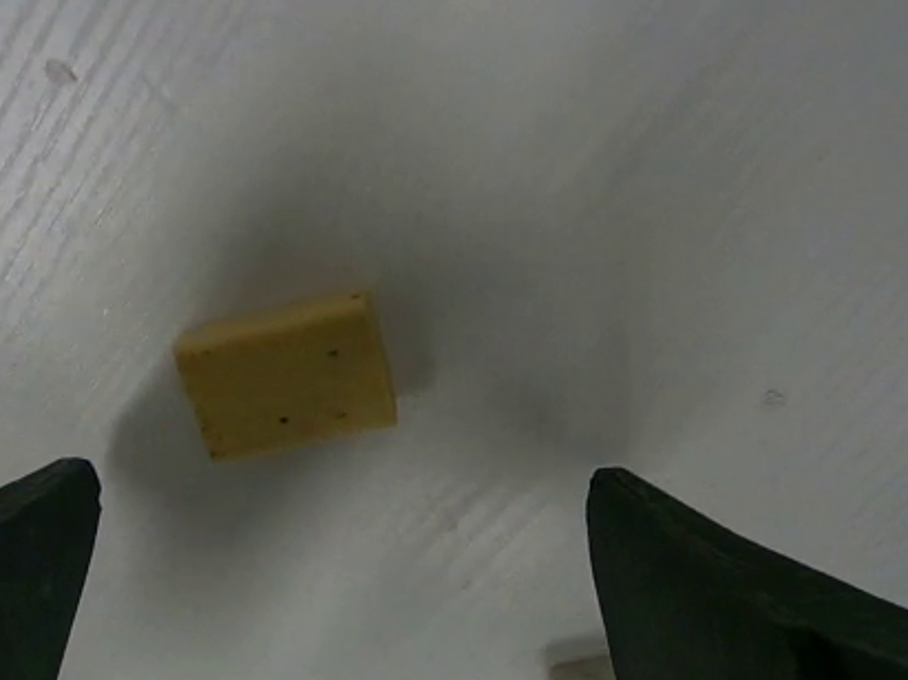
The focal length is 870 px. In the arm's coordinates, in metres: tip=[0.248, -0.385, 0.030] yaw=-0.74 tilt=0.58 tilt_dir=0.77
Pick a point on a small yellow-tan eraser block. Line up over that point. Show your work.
Small yellow-tan eraser block: pixel (281, 378)
Spot straight below the gripper: (336, 464)
Error right in the image ~ -0.008 m
Error up in the image ~ 0.019 m
Image right, in the arm's axes = (cos(yaw), sin(yaw)) = (cos(-0.74), sin(-0.74)) = (0.738, -0.674)
Image up, in the arm's axes = (-sin(yaw), cos(yaw)) = (0.674, 0.738)
Move = error right * image right + error up * image up = -0.008 * (0.738, -0.674) + 0.019 * (0.674, 0.738) = (0.007, 0.019) m
Goal = tip + move = (0.248, -0.385) + (0.007, 0.019) = (0.255, -0.366) m
Distance to move = sqrt(0.007**2 + 0.019**2) = 0.02025 m
Lined up to begin with (within 0.02 m)? 0.02025 >= 0.02, so no
